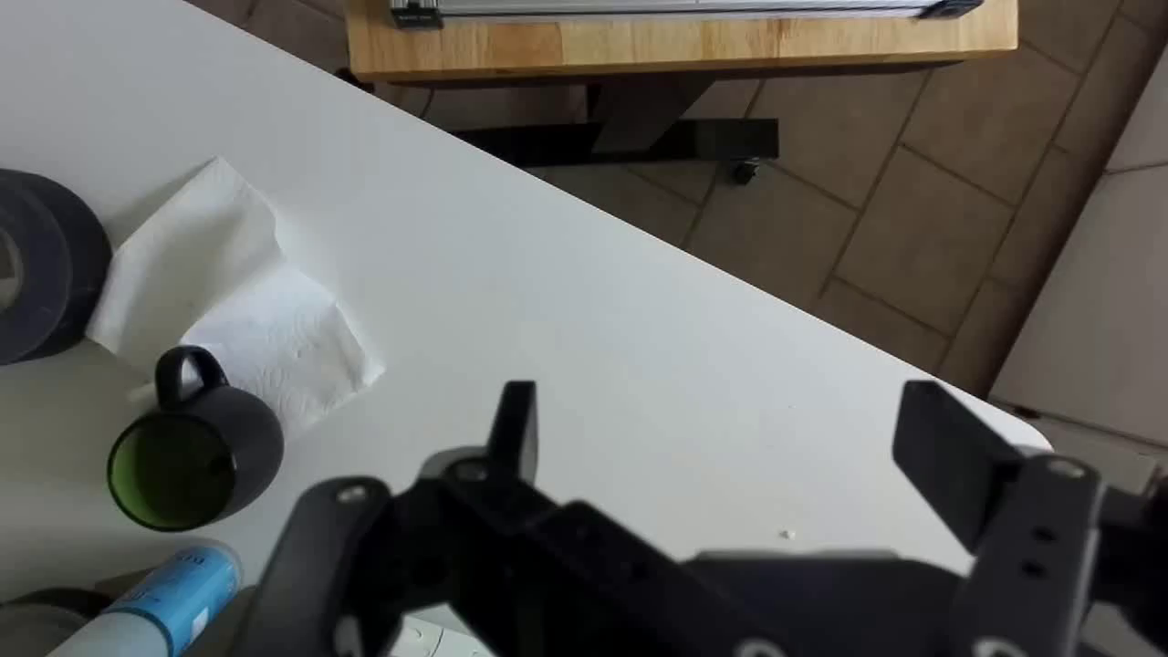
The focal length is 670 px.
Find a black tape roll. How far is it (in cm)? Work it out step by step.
Position in the image: (64, 265)
Edges: (56, 182), (56, 353)
Apparent size = 353 − 182 = 171 px
Real size ≈ 13.9 cm
Depth = focal length × real size ÷ apparent size = 670 × 13.9 ÷ 171 = 54.5 cm
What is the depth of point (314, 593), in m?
0.087
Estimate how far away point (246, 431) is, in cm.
50.8
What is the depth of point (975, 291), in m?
1.479
